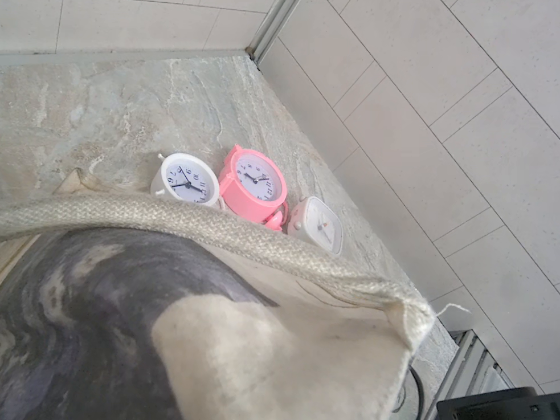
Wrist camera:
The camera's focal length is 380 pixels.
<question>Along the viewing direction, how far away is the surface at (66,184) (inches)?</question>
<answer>16.4 in</answer>
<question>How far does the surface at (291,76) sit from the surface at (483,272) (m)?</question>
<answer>0.528 m</answer>
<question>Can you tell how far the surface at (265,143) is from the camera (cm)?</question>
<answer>70.3 cm</answer>
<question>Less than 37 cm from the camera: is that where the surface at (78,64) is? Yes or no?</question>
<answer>no</answer>
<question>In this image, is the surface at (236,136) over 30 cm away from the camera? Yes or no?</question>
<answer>yes</answer>
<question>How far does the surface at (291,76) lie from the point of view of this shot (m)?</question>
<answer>0.848 m</answer>
